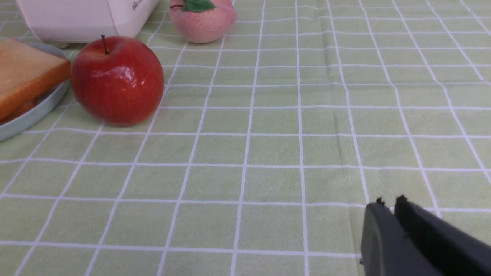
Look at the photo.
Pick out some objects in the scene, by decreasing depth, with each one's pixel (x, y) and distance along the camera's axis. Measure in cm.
pink peach: [210, 25]; 40.9 cm
white box: [51, 21]; 39.5 cm
bread slice: [27, 72]; 34.8 cm
gray plate: [48, 101]; 34.7 cm
bread slice: [26, 107]; 34.1 cm
red apple: [118, 81]; 29.1 cm

